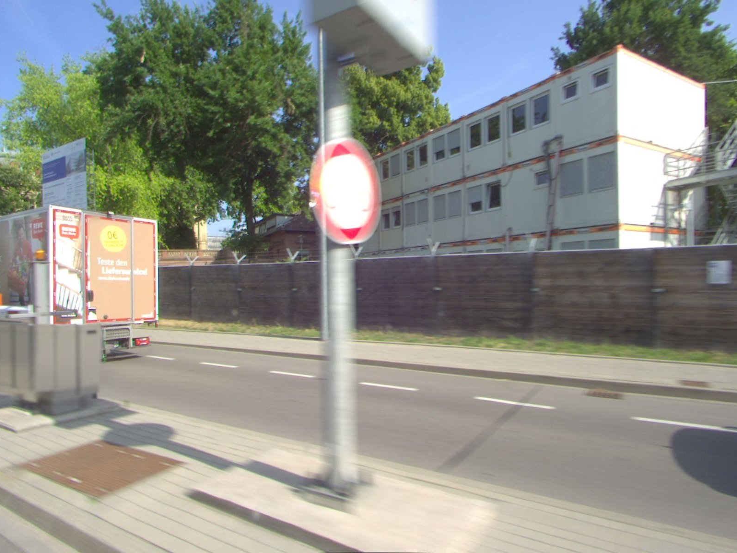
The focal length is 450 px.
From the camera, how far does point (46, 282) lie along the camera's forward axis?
202 inches

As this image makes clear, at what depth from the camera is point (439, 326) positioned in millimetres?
11777

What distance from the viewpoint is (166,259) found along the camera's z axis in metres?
10.3

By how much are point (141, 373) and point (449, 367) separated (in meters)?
5.74

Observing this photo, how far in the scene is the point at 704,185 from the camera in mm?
16228

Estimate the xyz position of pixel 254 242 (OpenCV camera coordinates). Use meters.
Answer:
(-6.26, -1.79, 24.89)

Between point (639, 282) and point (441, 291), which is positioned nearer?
point (639, 282)

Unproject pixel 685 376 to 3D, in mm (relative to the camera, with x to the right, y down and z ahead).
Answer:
(4917, 1495, 6935)

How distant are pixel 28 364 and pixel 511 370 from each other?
22.3ft

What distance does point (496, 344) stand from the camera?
995 cm

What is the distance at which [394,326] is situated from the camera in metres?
12.5

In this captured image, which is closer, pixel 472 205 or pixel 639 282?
pixel 639 282

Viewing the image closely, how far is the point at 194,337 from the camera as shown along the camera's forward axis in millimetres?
13641

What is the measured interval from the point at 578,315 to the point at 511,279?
1665mm

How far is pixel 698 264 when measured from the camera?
8.85 m

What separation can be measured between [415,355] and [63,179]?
25520 mm

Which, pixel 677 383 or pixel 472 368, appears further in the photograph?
pixel 472 368

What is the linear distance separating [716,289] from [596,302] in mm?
2118

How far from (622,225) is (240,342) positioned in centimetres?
1259

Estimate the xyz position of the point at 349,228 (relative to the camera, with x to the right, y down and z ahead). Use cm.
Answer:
(-11, -27, 266)

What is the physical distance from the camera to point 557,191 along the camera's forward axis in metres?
16.9

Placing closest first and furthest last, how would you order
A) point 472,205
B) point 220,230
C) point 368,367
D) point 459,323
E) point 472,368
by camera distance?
1. point 472,368
2. point 368,367
3. point 459,323
4. point 472,205
5. point 220,230

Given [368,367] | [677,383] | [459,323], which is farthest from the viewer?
[459,323]
